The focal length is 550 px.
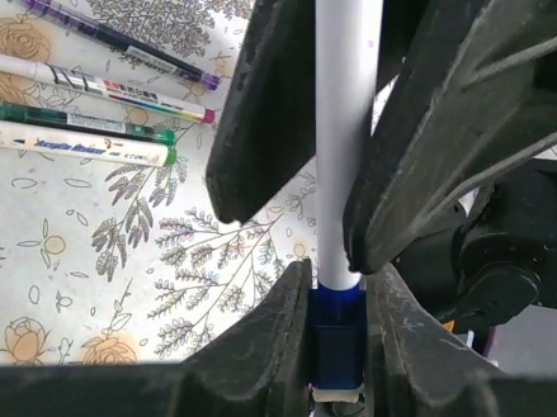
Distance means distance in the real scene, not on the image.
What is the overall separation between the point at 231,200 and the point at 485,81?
0.166 feet

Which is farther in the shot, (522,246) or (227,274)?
(227,274)

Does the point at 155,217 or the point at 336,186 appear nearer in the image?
the point at 336,186

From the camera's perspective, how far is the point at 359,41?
8.1 cm

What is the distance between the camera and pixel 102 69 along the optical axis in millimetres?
325

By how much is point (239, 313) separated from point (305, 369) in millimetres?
218

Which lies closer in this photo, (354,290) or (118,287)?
(354,290)

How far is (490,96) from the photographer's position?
10.1 cm

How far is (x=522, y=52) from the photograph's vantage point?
0.313 ft

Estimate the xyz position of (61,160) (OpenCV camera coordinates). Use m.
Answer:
(-0.110, -0.025, 0.297)

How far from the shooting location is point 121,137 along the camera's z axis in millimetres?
310

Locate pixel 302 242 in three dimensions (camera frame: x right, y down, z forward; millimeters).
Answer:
(17, 23, 369)

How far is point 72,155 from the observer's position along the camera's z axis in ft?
0.974

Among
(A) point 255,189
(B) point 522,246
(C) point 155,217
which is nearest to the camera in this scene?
(A) point 255,189

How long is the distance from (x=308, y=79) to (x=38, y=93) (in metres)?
0.237

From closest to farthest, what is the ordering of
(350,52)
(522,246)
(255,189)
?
(350,52) < (255,189) < (522,246)

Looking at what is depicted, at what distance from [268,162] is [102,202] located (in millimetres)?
217

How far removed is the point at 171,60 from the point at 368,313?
0.271 metres

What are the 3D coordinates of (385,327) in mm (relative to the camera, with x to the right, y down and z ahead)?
(19, 21, 96)

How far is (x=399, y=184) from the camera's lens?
0.272ft

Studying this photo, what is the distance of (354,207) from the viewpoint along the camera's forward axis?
8.5cm

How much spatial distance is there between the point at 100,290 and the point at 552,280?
24.0 centimetres

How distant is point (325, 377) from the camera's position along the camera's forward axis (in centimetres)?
11.5
